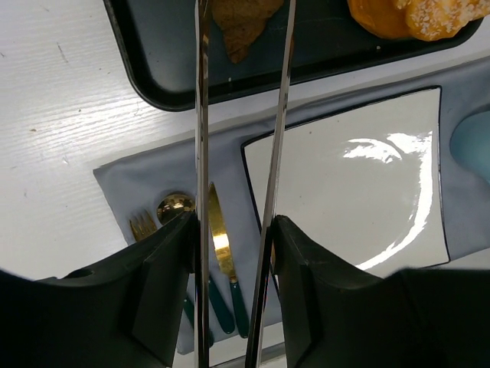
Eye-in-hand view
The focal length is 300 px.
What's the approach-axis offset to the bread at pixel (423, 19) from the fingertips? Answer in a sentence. Along the gripper's pointing direction, the bread at pixel (423, 19) lies ahead of the fingertips by 5.9 in.
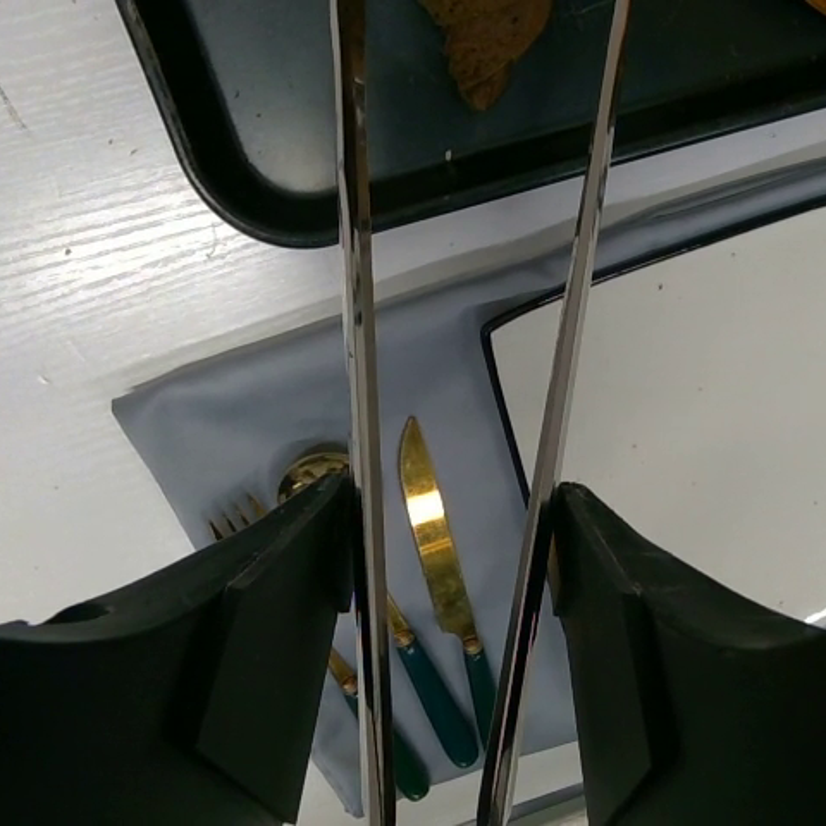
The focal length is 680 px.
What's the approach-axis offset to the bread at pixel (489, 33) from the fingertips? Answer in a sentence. Along the gripper's pointing direction, the bread at pixel (489, 33) lies ahead of the fingertips by 5.8 in.
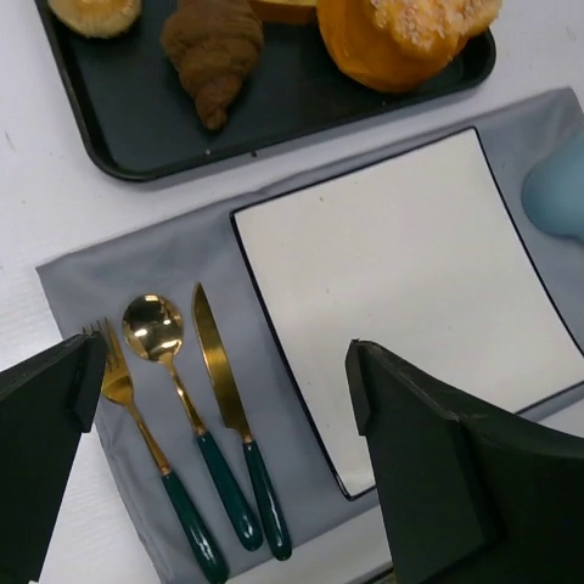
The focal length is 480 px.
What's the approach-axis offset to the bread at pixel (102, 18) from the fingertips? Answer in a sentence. Along the gripper's pointing direction, the bread at pixel (102, 18) lies ahead of the fingertips by 11.4 in.
